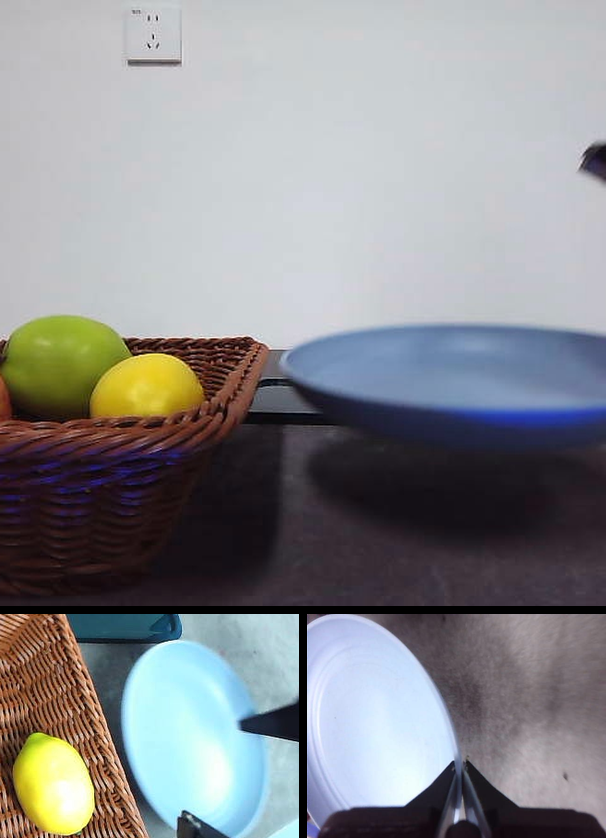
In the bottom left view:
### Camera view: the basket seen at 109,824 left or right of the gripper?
Right, I think.

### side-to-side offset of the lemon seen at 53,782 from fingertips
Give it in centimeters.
2.5cm left, roughly.

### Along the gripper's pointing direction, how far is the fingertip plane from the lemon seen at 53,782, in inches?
5.9in from the fingertips.

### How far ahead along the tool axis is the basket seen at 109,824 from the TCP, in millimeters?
Estimated 174mm.

